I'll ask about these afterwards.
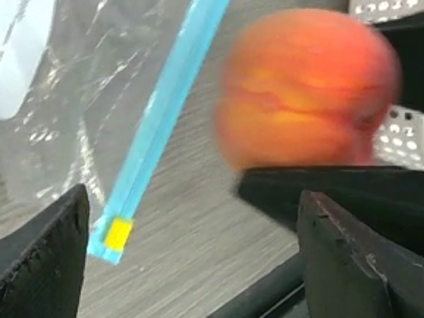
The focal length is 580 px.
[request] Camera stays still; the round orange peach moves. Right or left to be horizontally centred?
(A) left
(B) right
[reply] A
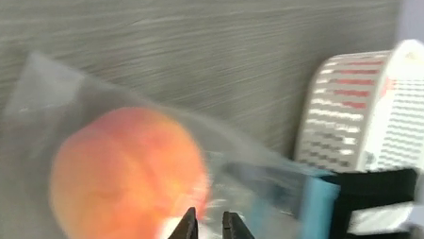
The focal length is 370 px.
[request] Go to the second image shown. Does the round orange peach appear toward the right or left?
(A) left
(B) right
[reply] A
